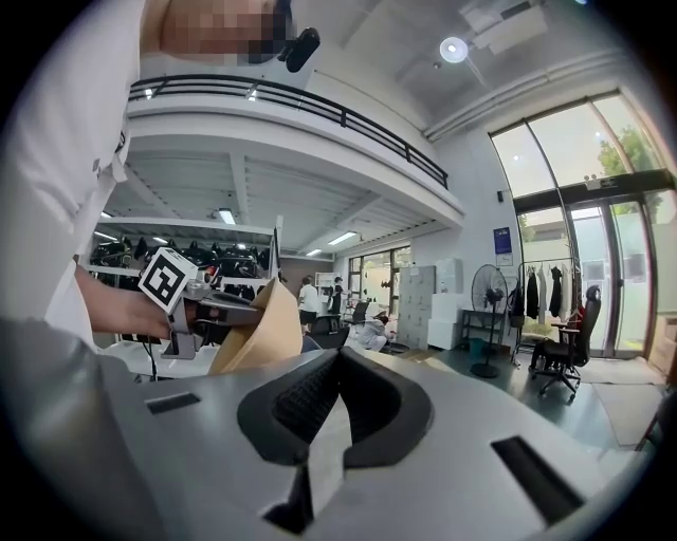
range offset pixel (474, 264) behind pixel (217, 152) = 4 feet
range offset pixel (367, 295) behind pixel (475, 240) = 9 feet
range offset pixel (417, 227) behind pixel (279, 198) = 3 feet
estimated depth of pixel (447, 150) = 9 feet
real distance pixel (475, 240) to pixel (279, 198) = 12 feet
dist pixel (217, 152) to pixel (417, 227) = 13 feet
